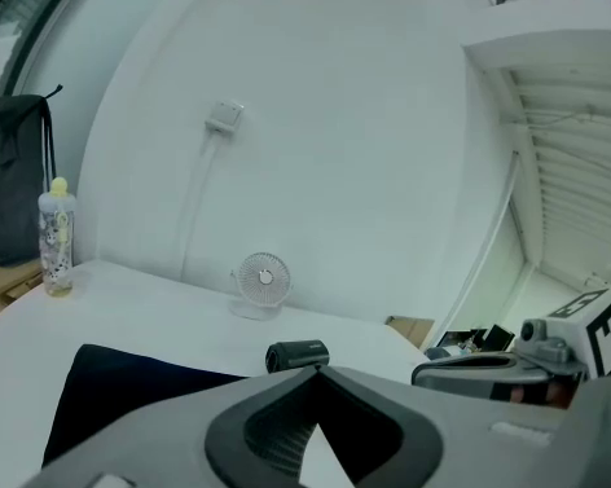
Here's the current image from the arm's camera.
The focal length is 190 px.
What's the depth to the spot at pixel <346, 190>? Use mm.
Around 722 mm
Give me the difference in range between the spot at pixel <452, 109> and the spot at pixel <224, 356>, the first being farther. Use mm.
Around 480 mm
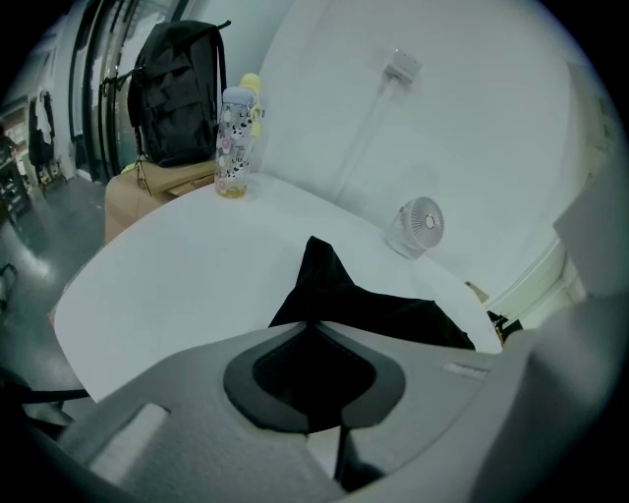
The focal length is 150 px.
What's the depth to the spot at pixel <244, 172>? Use mm.
Around 271 mm
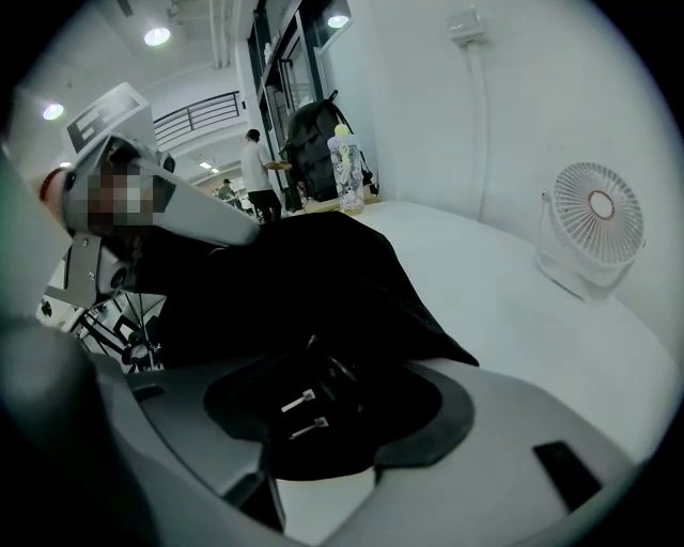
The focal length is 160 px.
What's the depth to the spot at pixel <216, 235>? Use mm.
Around 89 mm
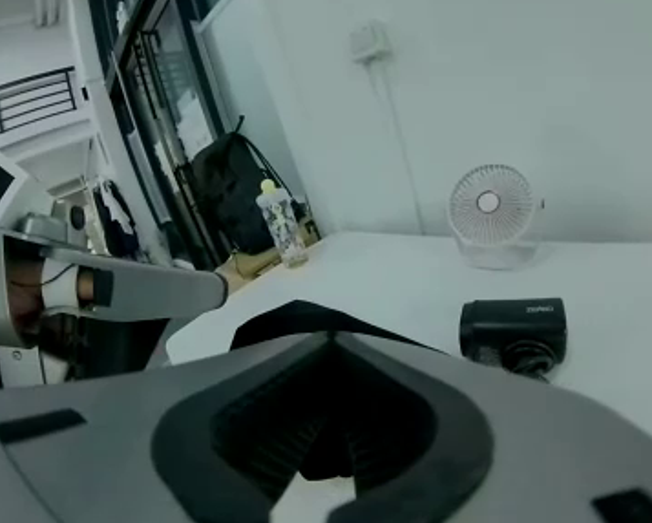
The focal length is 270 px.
What's the depth to the spot at pixel <510, 130>? Use mm.
Around 455 mm
